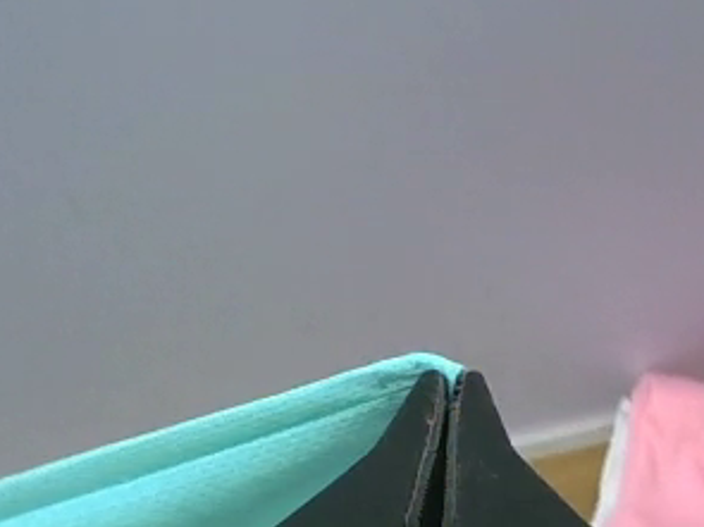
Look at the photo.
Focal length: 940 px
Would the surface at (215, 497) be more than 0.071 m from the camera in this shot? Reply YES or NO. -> YES.
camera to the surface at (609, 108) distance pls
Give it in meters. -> 0.592 m.
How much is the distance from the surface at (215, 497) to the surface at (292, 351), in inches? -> 21.6 in.
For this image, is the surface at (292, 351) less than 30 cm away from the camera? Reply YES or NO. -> NO.
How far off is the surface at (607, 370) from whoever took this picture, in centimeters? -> 75.4 cm.
